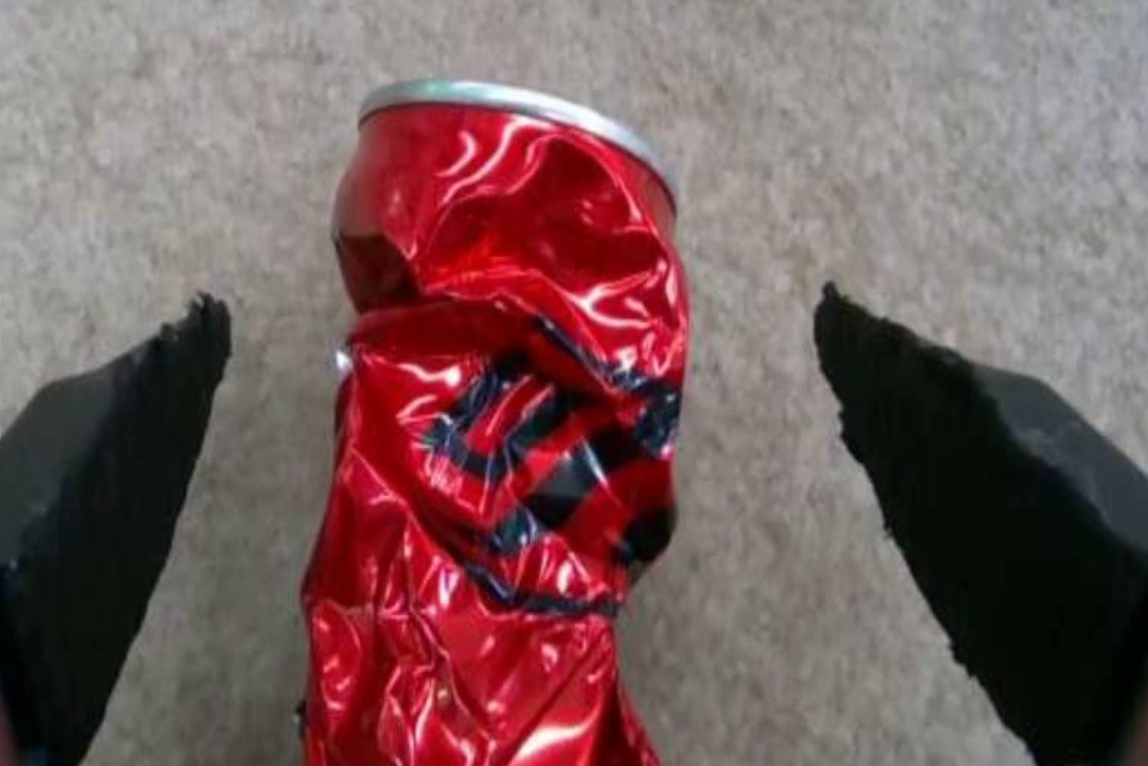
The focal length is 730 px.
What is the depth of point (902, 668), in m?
0.12
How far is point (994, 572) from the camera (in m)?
0.09
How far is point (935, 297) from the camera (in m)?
0.16
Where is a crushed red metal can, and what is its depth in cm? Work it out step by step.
Pixel: (496, 450)
Edges: (337, 439), (674, 452)
Span in pixels = sqrt((674 - 337)**2 + (452 - 439)**2) = 337 px
True span ~ 4.6 cm
Depth = focal length * true span / span in pixels = 730 * 4.6 / 337 = 10.0 cm
